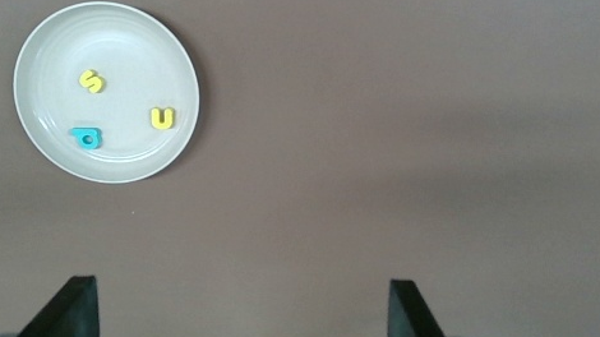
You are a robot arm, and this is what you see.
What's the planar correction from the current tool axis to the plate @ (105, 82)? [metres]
Left: 0.178 metres, then up: 0.046 metres.
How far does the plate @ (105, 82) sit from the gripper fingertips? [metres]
0.430 metres.
